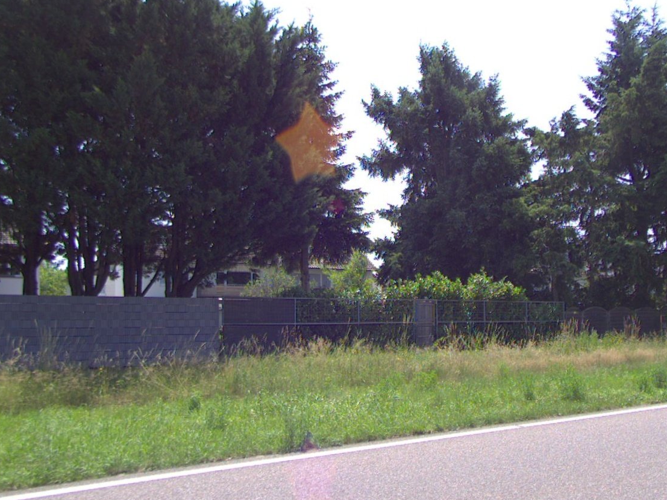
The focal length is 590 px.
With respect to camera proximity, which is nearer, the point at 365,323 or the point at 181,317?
the point at 181,317

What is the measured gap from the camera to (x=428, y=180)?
3591 centimetres

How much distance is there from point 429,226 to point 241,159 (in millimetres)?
17745

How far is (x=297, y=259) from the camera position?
2374cm

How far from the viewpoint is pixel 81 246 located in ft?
52.6

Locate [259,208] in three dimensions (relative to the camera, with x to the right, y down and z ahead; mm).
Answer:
(-1897, -1009, 15477)

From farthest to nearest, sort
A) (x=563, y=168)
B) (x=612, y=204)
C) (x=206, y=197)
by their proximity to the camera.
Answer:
(x=612, y=204)
(x=563, y=168)
(x=206, y=197)

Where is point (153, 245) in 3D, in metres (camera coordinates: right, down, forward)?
(-5.61, -0.13, 18.55)

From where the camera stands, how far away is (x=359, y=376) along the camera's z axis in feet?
36.3

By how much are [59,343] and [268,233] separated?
6007 millimetres

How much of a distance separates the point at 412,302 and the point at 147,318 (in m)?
9.19

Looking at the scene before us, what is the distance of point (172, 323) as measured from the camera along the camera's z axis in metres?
16.5

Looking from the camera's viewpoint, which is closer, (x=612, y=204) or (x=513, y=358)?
(x=513, y=358)

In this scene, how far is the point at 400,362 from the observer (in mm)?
11952

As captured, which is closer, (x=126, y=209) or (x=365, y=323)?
(x=126, y=209)

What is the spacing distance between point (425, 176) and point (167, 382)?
29406 mm

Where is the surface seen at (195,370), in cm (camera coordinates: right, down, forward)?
(-239, 201, 1015)

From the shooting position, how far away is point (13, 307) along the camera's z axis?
574 inches

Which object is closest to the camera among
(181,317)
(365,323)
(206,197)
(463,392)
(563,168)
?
(463,392)

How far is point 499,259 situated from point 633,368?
53.3 feet

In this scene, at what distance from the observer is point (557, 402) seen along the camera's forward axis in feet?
28.0

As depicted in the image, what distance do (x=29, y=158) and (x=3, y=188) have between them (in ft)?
2.56

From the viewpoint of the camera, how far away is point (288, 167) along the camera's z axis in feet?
52.0
